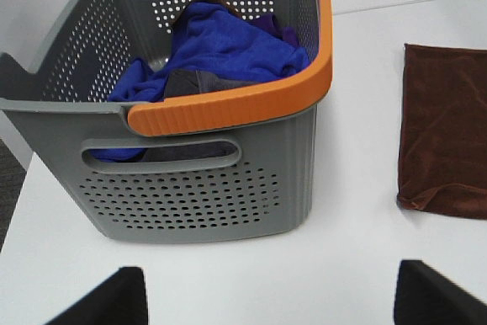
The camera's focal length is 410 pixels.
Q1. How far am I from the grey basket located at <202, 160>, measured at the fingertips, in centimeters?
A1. That's about 21.6 cm.

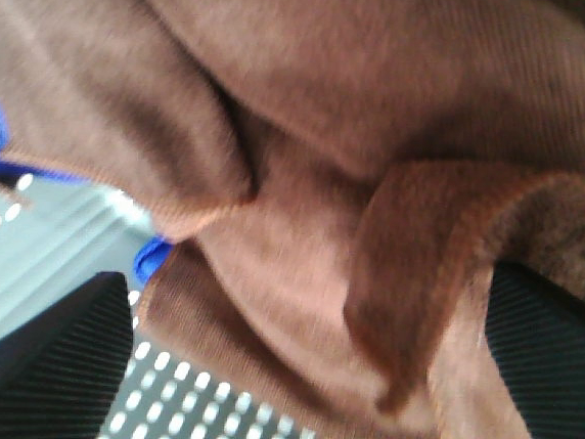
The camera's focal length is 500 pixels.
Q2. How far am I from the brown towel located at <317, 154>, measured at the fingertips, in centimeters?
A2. That's about 4.1 cm.

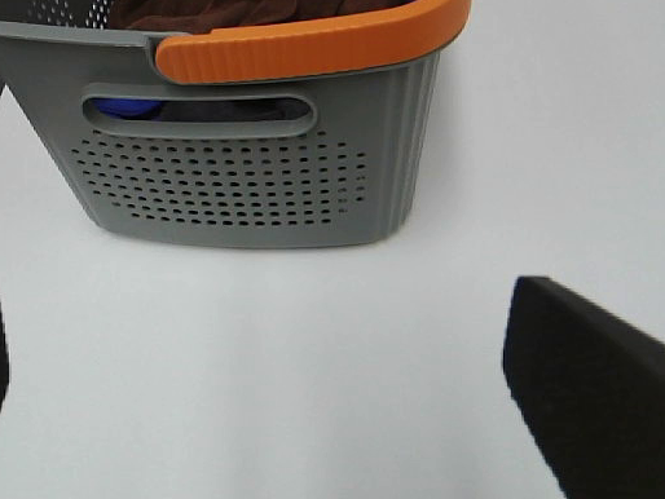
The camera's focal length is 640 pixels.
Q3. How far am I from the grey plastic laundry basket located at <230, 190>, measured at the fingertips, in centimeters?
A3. That's about 25.4 cm.

